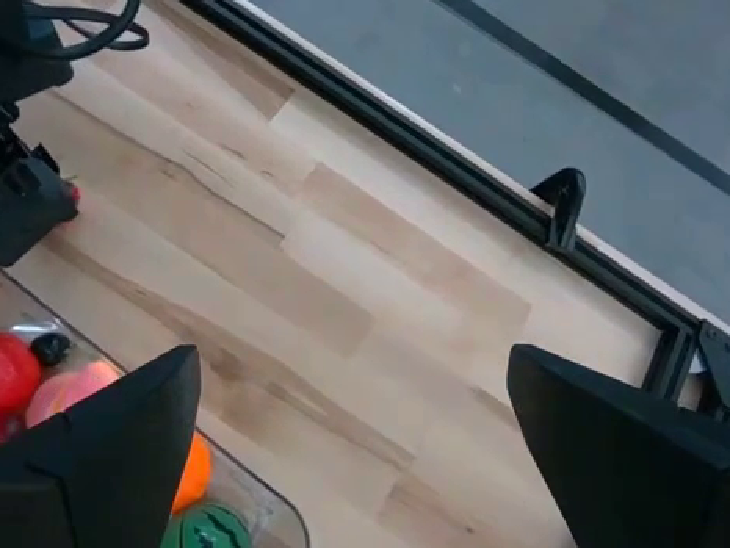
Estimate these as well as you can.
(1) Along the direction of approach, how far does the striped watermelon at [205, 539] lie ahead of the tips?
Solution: approximately 13.2 cm
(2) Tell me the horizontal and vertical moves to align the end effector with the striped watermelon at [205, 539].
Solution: left: 7.9 cm, down: 19.3 cm
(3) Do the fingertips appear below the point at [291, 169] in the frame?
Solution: yes
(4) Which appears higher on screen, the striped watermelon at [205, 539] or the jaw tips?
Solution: the jaw tips
